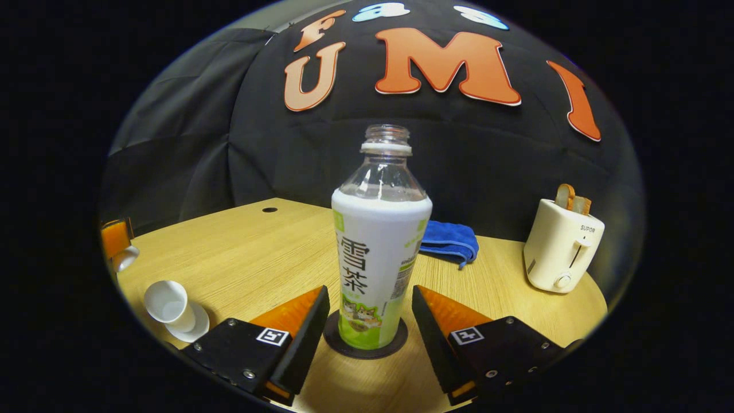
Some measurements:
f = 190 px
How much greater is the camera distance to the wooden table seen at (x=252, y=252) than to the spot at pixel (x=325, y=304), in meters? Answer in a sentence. Behind the spot at pixel (x=325, y=304), at a greater camera distance, sits the wooden table seen at (x=252, y=252), by 0.172 m.
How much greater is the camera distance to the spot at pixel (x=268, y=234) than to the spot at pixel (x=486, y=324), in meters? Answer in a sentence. Behind the spot at pixel (x=486, y=324), at a greater camera distance, sits the spot at pixel (x=268, y=234), by 0.313 m.
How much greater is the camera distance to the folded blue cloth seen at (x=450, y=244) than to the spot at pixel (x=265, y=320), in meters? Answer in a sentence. Behind the spot at pixel (x=265, y=320), at a greater camera distance, sits the folded blue cloth seen at (x=450, y=244), by 0.242 m.
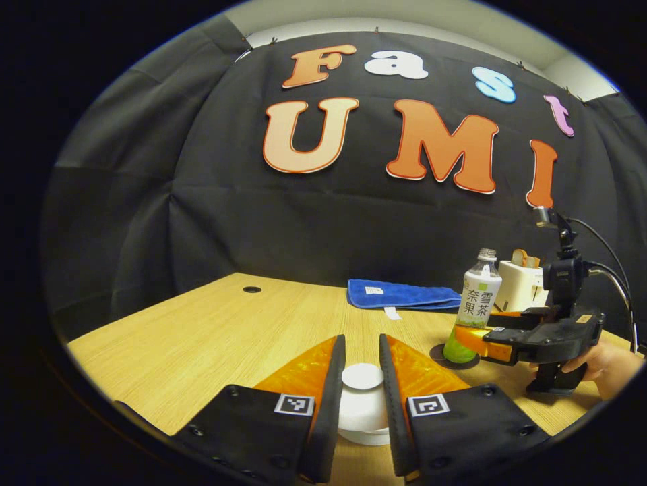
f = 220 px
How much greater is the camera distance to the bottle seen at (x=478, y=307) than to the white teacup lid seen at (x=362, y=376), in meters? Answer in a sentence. Behind the white teacup lid seen at (x=362, y=376), at a greater camera distance, sits the bottle seen at (x=478, y=307), by 0.134 m.
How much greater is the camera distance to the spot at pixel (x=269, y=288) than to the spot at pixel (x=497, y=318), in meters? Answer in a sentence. Behind the spot at pixel (x=497, y=318), at a greater camera distance, sits the spot at pixel (x=269, y=288), by 0.423 m.
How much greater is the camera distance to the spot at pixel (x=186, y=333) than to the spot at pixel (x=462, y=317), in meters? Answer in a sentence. Behind the spot at pixel (x=462, y=317), at a greater camera distance, sits the spot at pixel (x=186, y=333), by 0.065 m.
